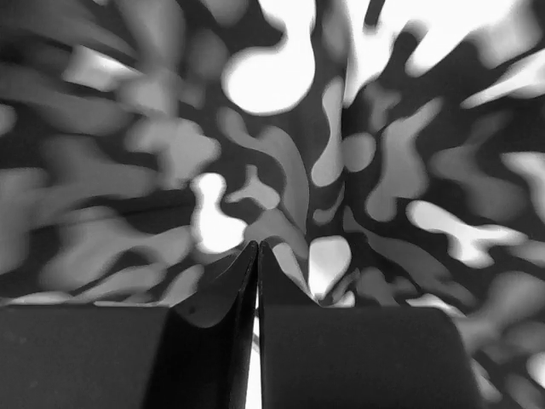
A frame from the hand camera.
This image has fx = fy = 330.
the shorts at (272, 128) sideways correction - 0.005 m right
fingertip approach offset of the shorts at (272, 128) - 0.054 m
